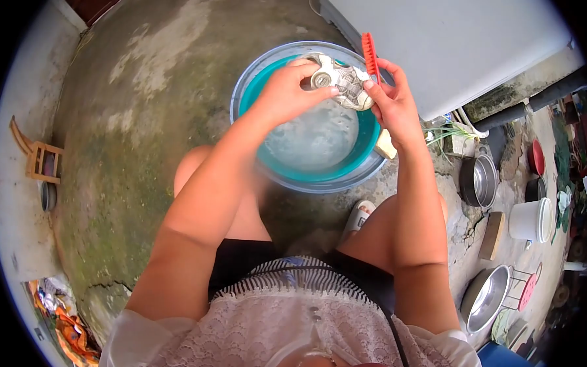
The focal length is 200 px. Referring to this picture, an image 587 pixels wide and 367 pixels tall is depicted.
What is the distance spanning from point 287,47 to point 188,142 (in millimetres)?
563

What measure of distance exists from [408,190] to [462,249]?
3.355ft

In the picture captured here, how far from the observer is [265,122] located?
0.883 feet

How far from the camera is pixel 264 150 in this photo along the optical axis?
53.3 cm

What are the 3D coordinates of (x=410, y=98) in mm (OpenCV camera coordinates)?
(184, -133, 259)

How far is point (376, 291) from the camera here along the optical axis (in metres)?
0.351

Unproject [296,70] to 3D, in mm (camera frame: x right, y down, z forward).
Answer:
(4, -163, 259)

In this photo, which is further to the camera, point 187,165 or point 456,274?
point 456,274

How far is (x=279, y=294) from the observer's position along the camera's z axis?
0.783 ft

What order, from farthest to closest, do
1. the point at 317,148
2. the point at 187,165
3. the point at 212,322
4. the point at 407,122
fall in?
the point at 317,148 → the point at 187,165 → the point at 407,122 → the point at 212,322

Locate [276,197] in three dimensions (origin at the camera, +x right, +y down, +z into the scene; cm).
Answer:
(-6.6, 5.5, 77.7)

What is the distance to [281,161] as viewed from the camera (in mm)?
525

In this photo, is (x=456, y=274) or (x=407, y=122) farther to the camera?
(x=456, y=274)

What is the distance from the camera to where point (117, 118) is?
0.785 metres

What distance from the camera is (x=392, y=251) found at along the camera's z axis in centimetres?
33.5

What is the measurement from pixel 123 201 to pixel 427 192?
1185 mm

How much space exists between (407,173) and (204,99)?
2.872 feet

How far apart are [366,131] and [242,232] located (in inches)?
15.14

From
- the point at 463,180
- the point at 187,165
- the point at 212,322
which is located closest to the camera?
the point at 212,322

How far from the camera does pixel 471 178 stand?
0.710m

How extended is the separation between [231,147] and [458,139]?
110.8cm

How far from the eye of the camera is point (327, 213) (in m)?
0.784

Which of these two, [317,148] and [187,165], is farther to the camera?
[317,148]
